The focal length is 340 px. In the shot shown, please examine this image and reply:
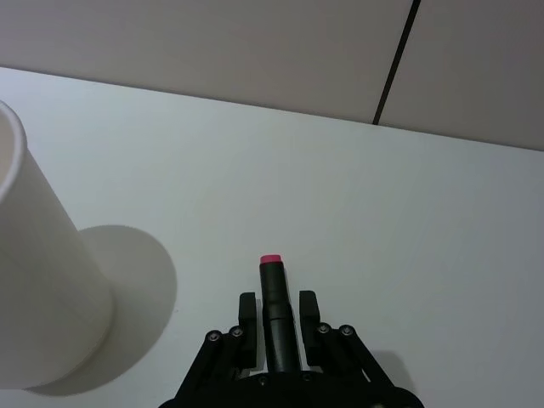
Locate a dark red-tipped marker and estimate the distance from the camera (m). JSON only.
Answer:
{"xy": [272, 272], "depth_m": 0.164}

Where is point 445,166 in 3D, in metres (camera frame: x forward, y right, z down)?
(0.246, 0.130, -0.028)

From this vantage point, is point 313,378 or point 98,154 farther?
point 98,154

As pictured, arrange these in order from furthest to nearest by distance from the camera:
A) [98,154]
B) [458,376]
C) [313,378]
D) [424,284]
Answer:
[98,154] → [424,284] → [458,376] → [313,378]

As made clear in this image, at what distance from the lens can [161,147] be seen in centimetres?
25.5

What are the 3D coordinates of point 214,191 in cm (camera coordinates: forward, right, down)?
(23.5, -3.9, -0.9)

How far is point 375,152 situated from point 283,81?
3.55 inches

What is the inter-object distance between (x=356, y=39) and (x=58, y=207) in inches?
7.97

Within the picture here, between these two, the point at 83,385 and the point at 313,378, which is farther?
the point at 83,385

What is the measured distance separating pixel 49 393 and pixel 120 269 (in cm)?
6.6

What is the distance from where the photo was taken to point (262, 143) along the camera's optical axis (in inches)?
10.09

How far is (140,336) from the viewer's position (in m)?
0.172

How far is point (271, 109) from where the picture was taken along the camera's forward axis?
0.275 metres

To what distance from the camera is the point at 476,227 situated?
0.729 feet

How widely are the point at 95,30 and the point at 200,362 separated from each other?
26.5cm

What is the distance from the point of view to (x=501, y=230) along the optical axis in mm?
221

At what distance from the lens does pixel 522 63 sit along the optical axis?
0.211 meters

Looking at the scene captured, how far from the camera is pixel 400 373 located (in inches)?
6.58
